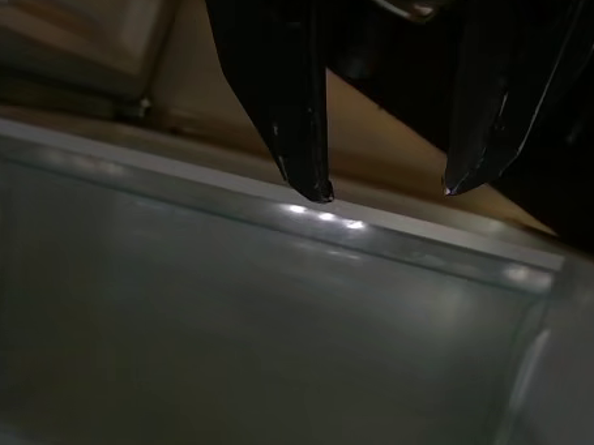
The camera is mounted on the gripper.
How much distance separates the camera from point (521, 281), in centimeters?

around 44.1 cm

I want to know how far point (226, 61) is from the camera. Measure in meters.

around 0.078 m

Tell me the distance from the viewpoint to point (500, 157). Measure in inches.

around 3.7 in

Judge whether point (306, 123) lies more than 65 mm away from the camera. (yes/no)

yes

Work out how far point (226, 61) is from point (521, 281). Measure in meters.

around 0.423 m

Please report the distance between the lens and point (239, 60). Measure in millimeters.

around 76 mm

